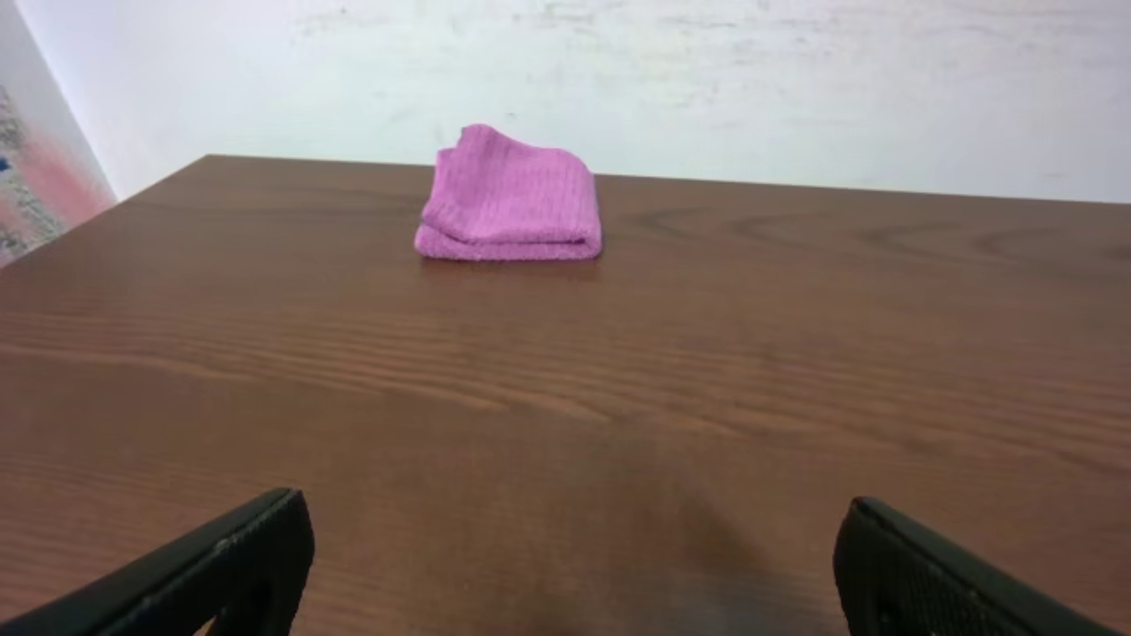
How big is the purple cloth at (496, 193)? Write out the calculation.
Actual size ≈ 13.6 cm
Endpoints: (431, 191), (594, 197)
Size in the image = sqrt((594 - 431)^2 + (197 - 191)^2) = 163 px
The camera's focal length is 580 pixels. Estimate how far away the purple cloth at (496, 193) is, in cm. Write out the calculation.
Distance = focal length * actual size / size in the image = 580 * 13.6 / 163 = 48.4 cm
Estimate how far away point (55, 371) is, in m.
0.37
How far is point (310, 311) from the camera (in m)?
0.42
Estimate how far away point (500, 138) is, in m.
0.51
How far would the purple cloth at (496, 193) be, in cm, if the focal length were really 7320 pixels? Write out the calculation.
Distance = focal length * actual size / size in the image = 7320 * 13.6 / 163 = 610.7 cm
